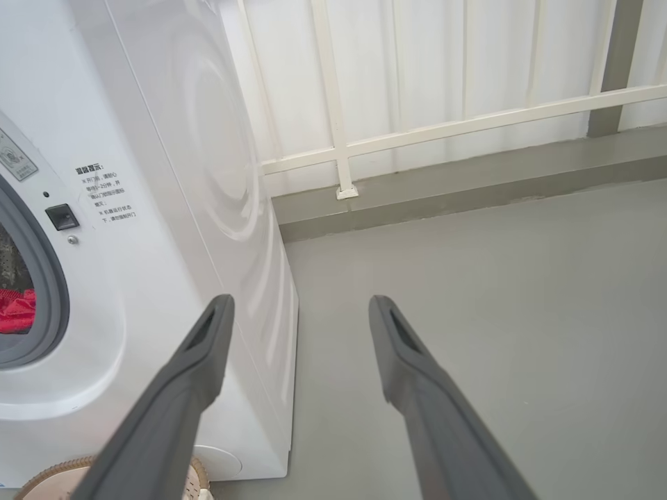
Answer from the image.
Which object, the point at 55,212 or the point at 612,464, has more distance to the camera?
a: the point at 55,212 b: the point at 612,464

b

Quick one: depth of the point at 656,298?
a: 0.656 m b: 0.169 m c: 0.333 m

a

Depth of the point at 352,349 from the viewer?
a: 1.294 m b: 0.673 m

b

